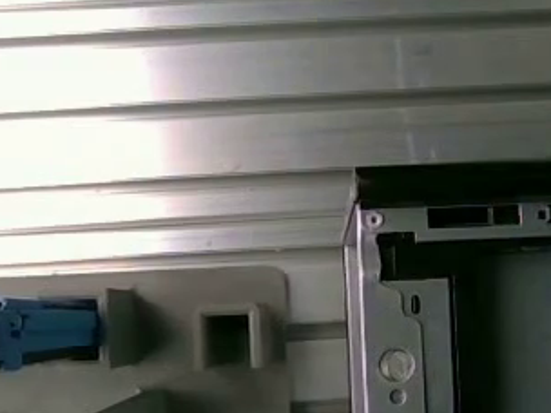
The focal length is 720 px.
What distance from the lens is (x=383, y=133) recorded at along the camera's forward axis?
1.237 ft

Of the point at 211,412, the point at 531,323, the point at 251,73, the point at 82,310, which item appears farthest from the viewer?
the point at 251,73

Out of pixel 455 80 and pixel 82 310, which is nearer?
pixel 82 310

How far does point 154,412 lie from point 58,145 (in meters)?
0.15

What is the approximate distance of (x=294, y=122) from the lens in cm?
38.2

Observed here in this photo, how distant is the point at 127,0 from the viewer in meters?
0.40

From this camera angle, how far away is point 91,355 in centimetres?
32.7

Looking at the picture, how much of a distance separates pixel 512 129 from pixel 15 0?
0.27 m

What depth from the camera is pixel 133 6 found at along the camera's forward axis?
0.40 m

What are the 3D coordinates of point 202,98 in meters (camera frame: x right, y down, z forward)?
(-0.037, -0.055, 0.387)

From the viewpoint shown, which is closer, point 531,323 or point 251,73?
point 531,323

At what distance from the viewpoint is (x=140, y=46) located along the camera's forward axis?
1.290 ft

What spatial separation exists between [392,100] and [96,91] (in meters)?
0.15

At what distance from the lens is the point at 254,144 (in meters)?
0.38

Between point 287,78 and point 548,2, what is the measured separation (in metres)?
0.14

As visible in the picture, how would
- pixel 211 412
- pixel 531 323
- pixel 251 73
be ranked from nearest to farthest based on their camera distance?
pixel 531 323
pixel 211 412
pixel 251 73

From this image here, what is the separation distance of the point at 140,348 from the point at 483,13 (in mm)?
250

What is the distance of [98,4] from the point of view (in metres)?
0.40

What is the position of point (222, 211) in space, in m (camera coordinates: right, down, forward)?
(-0.027, 0.003, 0.378)

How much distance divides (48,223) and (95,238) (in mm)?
26

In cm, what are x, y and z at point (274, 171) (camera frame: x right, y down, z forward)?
(0.0, -1.8, 37.9)

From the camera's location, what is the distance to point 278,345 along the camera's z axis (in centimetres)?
36.2

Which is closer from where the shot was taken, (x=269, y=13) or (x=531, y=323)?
(x=531, y=323)
